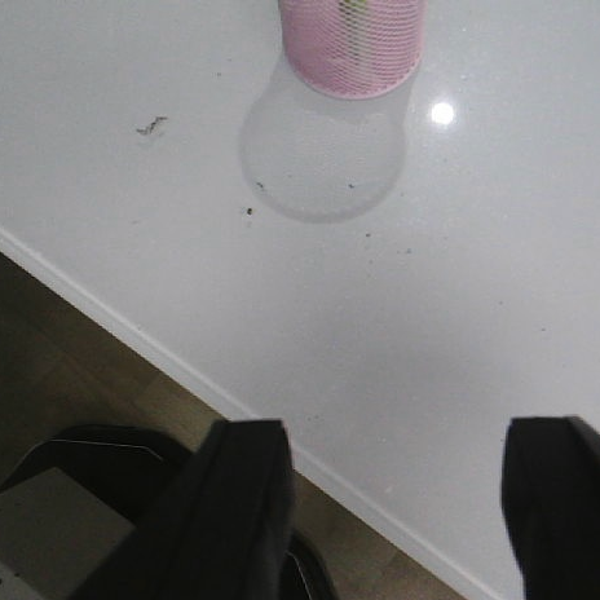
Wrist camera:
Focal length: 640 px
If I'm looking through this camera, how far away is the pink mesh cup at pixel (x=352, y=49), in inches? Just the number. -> 12.8
